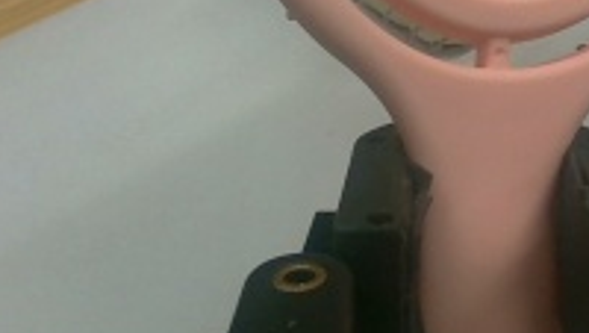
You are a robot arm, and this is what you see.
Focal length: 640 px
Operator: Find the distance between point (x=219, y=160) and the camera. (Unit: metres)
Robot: about 0.272 metres
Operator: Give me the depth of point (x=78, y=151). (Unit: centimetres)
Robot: about 29.4 centimetres
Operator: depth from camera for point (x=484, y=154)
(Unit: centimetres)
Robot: about 7.4 centimetres
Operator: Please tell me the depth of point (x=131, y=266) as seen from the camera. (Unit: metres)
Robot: about 0.248 metres
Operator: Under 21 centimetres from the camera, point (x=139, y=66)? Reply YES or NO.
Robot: NO
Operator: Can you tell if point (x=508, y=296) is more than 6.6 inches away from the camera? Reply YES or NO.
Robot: NO
